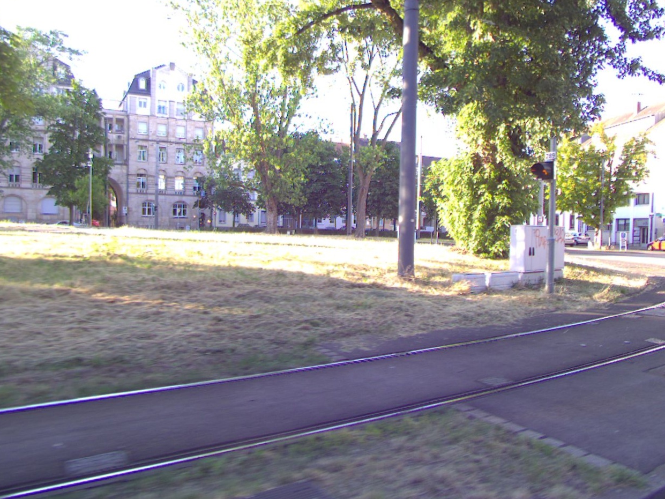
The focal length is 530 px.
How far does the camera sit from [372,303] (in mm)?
8263

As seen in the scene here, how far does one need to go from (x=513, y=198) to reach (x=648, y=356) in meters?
11.7

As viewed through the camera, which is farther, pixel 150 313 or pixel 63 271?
pixel 63 271

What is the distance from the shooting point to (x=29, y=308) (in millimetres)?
6553

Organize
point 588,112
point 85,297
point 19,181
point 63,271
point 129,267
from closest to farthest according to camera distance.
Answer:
point 85,297, point 63,271, point 129,267, point 588,112, point 19,181

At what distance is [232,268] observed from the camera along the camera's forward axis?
10356mm

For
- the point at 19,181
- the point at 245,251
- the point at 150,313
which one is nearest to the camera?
the point at 150,313

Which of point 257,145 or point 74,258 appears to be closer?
point 74,258

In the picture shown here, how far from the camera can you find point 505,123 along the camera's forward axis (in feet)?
52.9

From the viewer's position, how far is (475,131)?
1549cm

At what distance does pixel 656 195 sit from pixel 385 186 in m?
27.9

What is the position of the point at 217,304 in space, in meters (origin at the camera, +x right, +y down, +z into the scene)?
(-1.63, 0.74, 7.40)

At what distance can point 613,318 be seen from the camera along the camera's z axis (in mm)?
9010

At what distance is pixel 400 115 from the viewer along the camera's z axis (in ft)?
37.1

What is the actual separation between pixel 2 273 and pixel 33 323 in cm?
355

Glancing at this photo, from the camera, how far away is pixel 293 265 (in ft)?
35.9

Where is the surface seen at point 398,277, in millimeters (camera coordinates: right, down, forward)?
(1397, 565, 11309)

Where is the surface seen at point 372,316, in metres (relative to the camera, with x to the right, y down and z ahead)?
(0.56, 0.93, 7.71)

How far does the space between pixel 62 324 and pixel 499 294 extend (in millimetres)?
7650

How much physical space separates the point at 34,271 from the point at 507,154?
37.7 ft

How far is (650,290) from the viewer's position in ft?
43.8

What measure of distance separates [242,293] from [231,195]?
6491 cm

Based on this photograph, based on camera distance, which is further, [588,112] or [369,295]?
[588,112]
